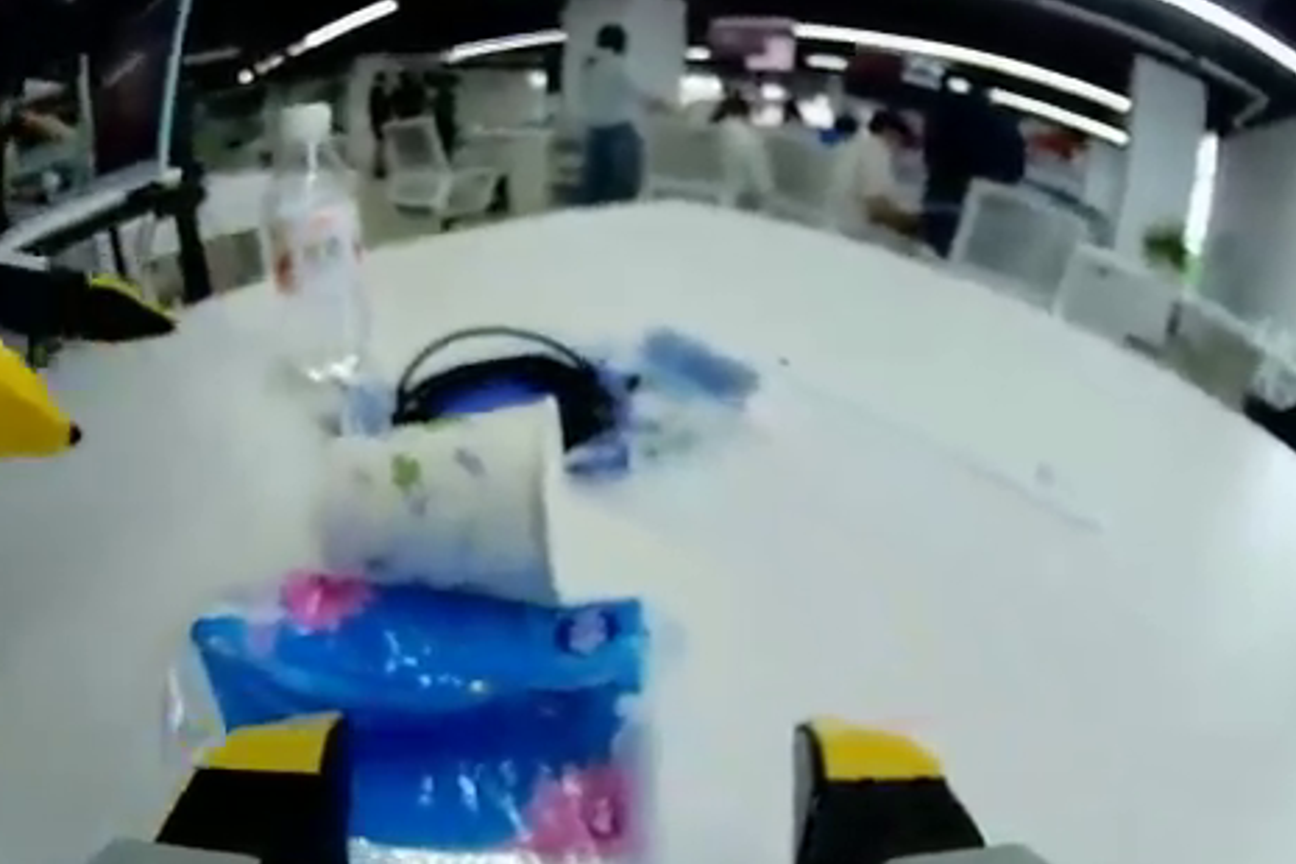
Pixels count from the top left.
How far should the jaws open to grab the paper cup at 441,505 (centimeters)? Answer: I'd put it at 5.4 centimeters.
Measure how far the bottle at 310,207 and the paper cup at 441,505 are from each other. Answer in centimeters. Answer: I get 23.0 centimeters.
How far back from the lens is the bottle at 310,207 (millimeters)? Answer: It's 296 millimeters away.
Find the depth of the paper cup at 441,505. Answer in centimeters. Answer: That's 17.8 centimeters.
